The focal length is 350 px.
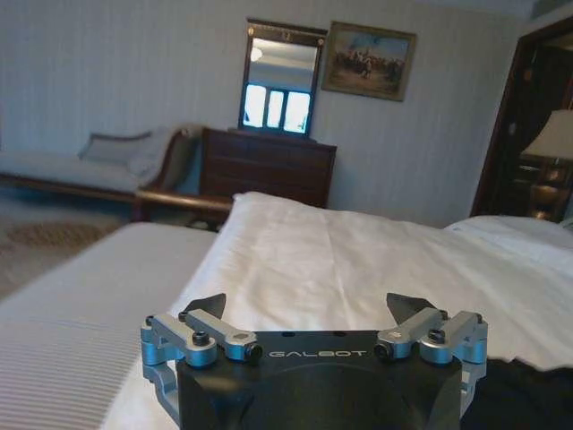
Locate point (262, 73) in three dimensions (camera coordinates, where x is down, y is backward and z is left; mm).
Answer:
(-1376, -3330, 239)

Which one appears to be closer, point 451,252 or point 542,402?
point 542,402

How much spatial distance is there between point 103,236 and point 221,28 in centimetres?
215.9

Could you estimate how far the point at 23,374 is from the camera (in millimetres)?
628

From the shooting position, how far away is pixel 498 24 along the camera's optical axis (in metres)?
3.27

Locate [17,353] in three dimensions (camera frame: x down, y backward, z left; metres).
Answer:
(0.259, -0.675, 0.522)

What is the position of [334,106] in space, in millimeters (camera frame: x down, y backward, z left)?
(-1102, -3433, -451)

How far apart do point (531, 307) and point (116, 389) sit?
2.933 ft

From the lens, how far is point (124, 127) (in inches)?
136.71

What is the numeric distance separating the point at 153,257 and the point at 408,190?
297.5 cm

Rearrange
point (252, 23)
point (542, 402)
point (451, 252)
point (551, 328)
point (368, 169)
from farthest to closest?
1. point (368, 169)
2. point (252, 23)
3. point (451, 252)
4. point (551, 328)
5. point (542, 402)

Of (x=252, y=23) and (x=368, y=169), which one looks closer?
(x=252, y=23)

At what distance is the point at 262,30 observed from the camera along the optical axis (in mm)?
3211

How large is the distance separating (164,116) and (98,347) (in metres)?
3.11

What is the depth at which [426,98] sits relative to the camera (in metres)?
3.42

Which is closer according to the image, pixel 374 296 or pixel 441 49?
pixel 374 296

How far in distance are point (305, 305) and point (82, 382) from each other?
42.6 centimetres

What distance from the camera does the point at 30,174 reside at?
2836 millimetres

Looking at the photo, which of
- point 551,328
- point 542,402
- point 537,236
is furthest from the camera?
point 537,236

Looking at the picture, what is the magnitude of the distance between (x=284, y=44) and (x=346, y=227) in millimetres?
2582

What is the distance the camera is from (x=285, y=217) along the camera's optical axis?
1.32 m

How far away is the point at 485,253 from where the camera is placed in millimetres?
1293

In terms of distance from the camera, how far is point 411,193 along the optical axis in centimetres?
363.1
